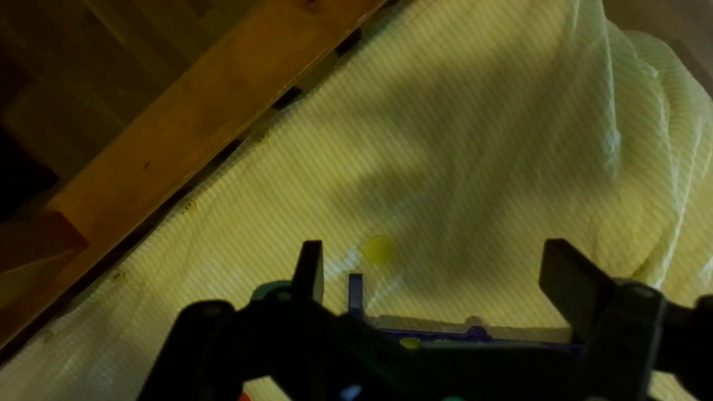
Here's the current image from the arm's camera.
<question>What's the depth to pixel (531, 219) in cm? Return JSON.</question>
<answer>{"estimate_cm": 43.2}</answer>
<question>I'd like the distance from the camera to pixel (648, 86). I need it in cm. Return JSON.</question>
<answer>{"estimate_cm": 39.8}</answer>
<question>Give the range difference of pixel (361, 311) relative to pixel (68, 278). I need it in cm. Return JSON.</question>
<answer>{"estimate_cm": 8.5}</answer>
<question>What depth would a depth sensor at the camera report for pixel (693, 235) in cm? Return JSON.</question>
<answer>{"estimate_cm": 40.3}</answer>
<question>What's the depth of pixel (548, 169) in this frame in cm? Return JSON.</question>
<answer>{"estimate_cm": 42.3}</answer>
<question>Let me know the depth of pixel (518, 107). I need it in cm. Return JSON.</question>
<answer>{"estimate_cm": 41.7}</answer>
